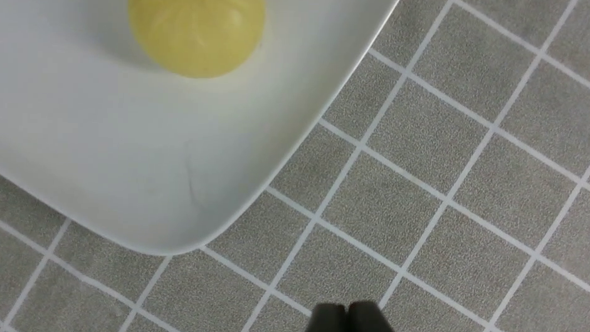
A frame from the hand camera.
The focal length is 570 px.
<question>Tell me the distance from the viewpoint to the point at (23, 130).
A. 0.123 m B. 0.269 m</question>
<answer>B</answer>
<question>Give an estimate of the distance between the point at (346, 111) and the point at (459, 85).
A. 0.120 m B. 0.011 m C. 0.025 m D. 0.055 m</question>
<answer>D</answer>
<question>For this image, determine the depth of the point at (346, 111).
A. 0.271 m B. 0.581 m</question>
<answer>A</answer>
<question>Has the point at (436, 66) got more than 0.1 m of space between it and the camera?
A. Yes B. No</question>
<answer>A</answer>
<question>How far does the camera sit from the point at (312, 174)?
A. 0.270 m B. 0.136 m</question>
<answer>A</answer>
